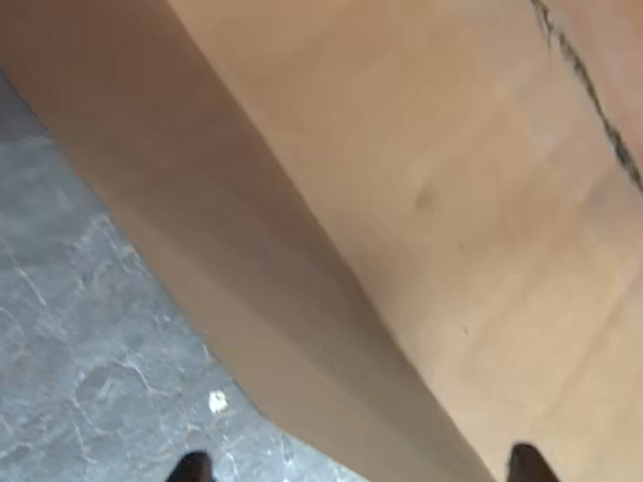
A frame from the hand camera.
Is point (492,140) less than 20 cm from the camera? Yes.
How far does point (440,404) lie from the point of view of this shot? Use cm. 12.4
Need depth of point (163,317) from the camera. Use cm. 26.6
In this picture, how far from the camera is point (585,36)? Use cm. 14.2
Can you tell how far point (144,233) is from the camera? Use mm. 230
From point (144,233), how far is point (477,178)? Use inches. 5.3
